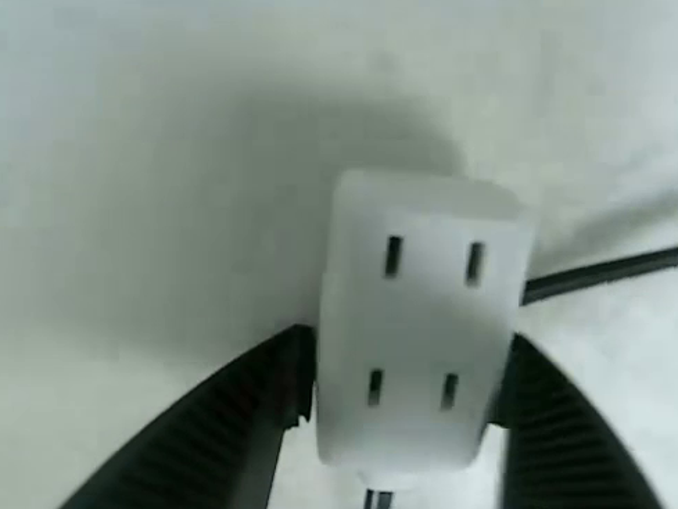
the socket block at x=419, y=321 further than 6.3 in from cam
no
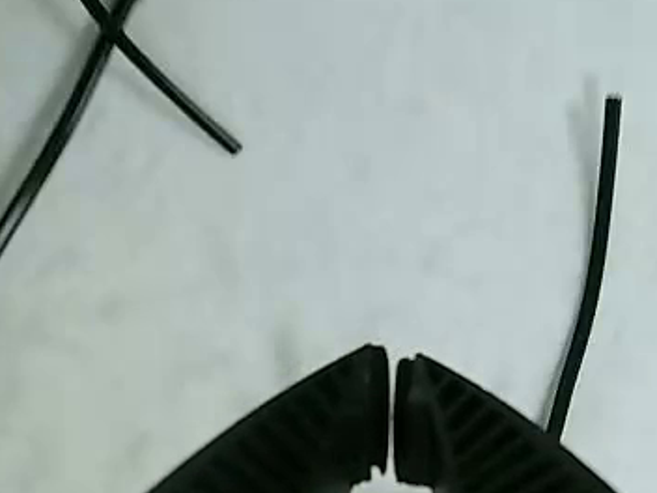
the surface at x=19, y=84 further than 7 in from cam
yes
